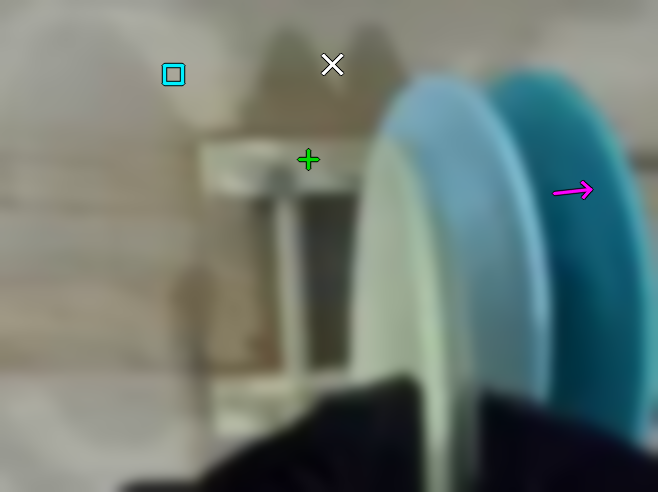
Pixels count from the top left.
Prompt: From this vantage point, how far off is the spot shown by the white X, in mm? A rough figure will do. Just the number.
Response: 355

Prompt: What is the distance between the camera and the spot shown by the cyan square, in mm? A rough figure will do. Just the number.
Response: 348

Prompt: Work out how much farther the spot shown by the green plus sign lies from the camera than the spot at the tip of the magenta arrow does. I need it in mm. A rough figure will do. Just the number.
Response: 75

